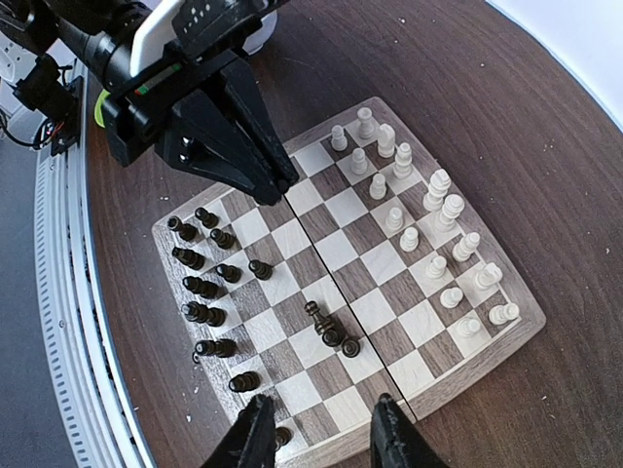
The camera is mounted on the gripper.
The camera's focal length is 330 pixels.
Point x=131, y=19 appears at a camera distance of 15 cm.
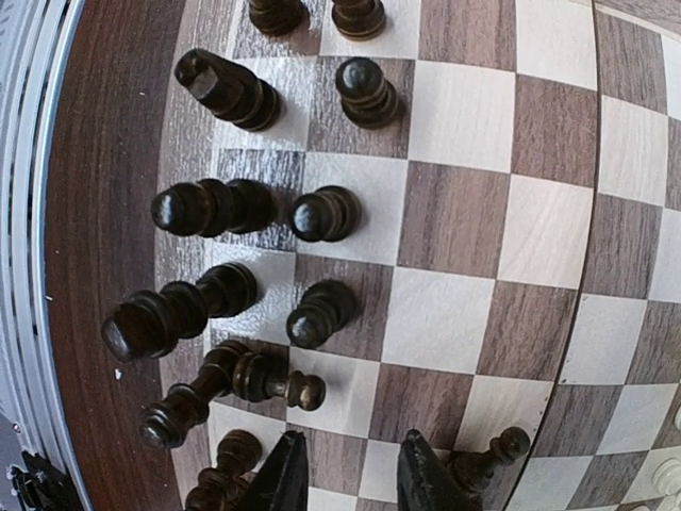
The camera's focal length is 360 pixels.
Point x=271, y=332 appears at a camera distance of 11 cm.
